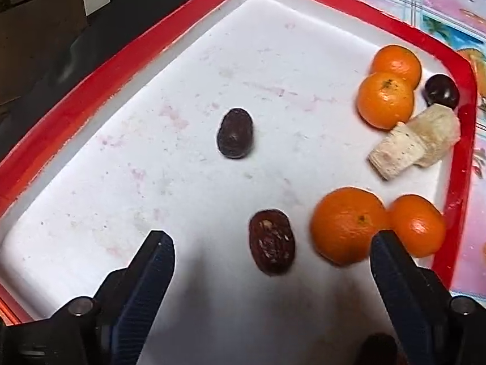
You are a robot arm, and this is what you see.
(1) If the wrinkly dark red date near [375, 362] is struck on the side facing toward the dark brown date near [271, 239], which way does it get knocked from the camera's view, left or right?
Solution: right
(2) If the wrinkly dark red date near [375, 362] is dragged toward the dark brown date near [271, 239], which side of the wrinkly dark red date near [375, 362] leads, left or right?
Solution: left
